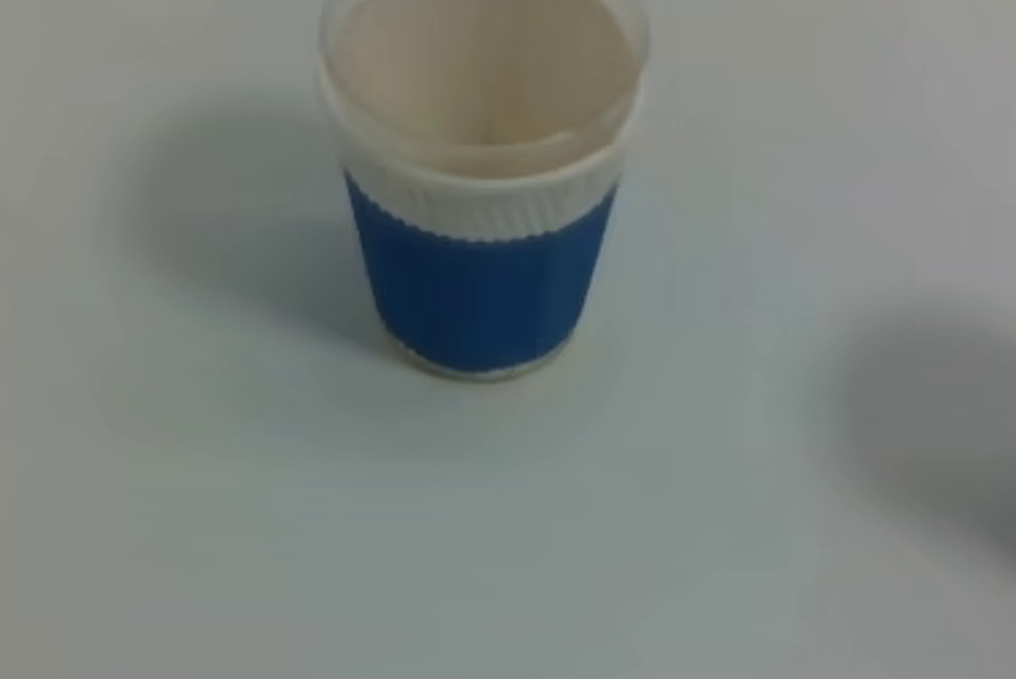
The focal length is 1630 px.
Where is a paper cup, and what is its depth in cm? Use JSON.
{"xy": [516, 181], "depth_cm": 34.5}
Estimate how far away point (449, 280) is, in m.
0.378
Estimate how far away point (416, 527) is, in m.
0.397
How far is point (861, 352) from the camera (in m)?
0.433
